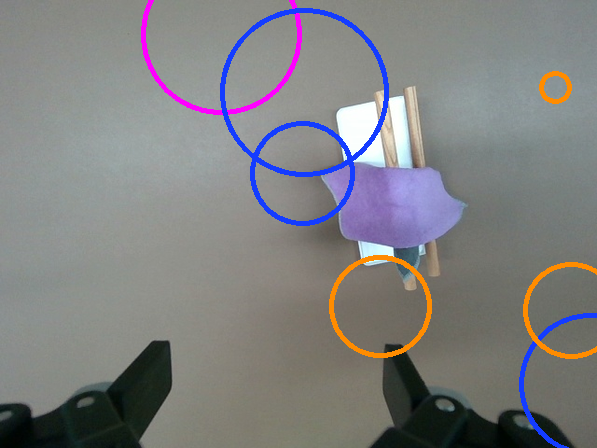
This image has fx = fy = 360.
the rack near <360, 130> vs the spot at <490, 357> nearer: the rack near <360, 130>
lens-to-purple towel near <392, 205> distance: 17 inches
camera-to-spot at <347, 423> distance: 25 inches
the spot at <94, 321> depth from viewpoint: 23 inches
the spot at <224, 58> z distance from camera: 20 inches
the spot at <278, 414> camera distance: 25 inches
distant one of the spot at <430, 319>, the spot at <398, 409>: the spot at <430, 319>
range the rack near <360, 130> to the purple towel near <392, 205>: 6 inches
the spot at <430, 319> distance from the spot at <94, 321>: 22 inches
